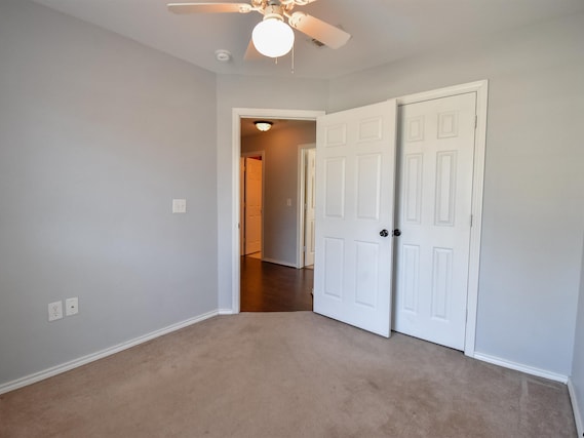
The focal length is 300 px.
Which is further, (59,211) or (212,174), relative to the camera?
(212,174)

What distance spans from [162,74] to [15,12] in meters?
0.94

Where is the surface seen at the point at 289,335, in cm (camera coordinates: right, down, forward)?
(-2, 102, 262)

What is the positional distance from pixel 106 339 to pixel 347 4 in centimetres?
288

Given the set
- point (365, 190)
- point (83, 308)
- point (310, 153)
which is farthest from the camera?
point (310, 153)

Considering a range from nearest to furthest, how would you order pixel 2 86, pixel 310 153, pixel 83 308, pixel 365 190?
1. pixel 2 86
2. pixel 83 308
3. pixel 365 190
4. pixel 310 153

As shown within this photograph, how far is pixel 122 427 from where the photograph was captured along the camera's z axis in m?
1.55

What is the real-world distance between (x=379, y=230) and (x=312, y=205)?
2715 millimetres

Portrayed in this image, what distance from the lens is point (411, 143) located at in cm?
257

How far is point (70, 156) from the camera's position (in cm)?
203

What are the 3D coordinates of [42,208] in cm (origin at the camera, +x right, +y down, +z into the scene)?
(-161, -7, 192)

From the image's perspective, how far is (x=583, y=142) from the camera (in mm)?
1894

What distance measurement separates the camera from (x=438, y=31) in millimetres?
2181

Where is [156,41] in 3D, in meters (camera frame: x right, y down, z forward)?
(-1.07, -1.40, 2.35)

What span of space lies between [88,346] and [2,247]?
0.89 meters

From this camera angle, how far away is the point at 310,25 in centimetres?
153

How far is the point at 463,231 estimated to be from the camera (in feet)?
7.67

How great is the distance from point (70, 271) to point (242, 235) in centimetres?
428

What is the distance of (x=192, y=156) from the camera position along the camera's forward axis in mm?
2801

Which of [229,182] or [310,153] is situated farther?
[310,153]

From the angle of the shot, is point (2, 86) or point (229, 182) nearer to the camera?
point (2, 86)

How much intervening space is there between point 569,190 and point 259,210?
539 centimetres

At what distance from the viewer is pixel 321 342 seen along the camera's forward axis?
2521 mm
